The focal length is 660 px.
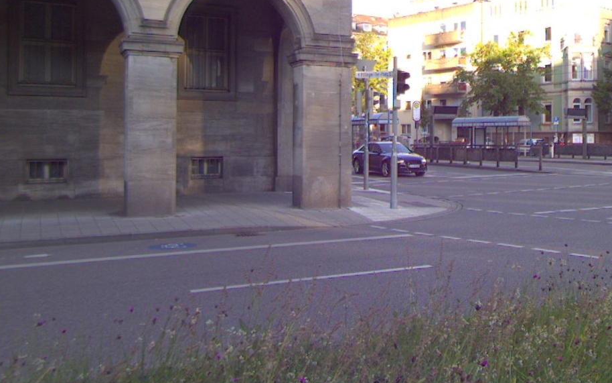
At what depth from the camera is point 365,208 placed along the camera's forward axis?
14771mm

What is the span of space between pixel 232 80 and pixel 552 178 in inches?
476

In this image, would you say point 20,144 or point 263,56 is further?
point 263,56

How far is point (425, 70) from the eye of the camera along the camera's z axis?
2978 inches

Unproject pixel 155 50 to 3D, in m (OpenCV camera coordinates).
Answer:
(-2.95, -2.72, 13.69)

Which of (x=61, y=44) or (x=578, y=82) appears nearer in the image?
(x=61, y=44)

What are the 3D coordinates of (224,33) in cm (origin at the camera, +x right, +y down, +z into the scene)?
(-212, -402, 1781)

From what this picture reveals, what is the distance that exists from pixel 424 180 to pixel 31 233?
48.2ft

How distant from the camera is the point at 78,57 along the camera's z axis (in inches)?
648

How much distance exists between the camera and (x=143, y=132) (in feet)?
45.2

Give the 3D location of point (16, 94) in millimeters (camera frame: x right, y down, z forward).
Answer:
(-6463, -2153, 16159)

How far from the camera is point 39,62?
1648cm

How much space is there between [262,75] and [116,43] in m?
4.92

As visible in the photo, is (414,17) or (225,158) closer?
(225,158)

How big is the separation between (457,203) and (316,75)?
4.71 meters

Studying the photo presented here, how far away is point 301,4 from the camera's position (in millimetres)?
14670

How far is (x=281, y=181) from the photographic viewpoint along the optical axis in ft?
60.1

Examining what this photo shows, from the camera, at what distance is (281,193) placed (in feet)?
55.5

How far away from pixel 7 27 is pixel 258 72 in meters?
5.81

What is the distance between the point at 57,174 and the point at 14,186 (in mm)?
914

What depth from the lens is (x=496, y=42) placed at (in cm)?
5905

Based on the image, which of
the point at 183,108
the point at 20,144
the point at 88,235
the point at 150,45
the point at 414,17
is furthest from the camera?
the point at 414,17

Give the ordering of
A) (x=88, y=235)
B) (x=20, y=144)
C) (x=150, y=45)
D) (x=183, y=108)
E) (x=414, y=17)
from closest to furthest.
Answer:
(x=88, y=235) < (x=150, y=45) < (x=20, y=144) < (x=183, y=108) < (x=414, y=17)
